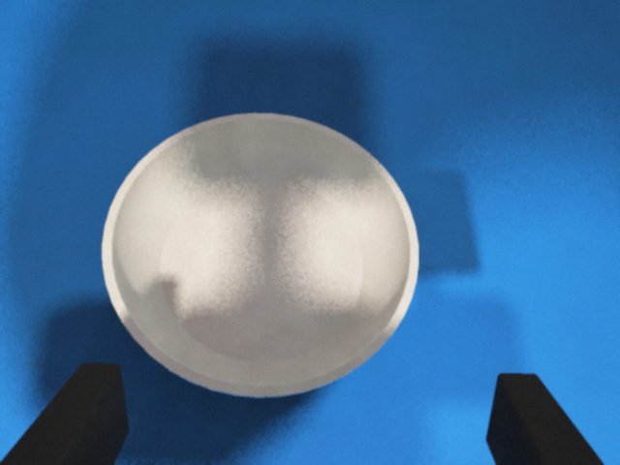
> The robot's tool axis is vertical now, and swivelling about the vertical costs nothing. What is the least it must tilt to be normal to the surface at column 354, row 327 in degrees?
45
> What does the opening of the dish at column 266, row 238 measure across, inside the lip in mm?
82
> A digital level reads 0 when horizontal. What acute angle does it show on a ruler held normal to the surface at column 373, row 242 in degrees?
44
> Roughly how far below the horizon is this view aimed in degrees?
62
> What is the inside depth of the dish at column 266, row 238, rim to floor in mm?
18
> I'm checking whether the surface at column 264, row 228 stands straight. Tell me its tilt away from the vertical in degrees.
90
